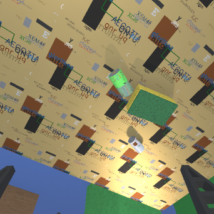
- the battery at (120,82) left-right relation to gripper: Right
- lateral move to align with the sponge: Right 105 mm
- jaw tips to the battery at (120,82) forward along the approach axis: 285 mm
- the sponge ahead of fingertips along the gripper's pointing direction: 284 mm
